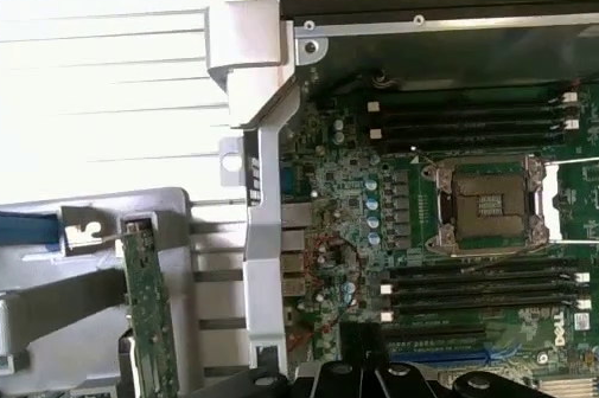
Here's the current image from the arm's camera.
Tell me how wide the CPU socket at (488, 194) is.
7.7cm
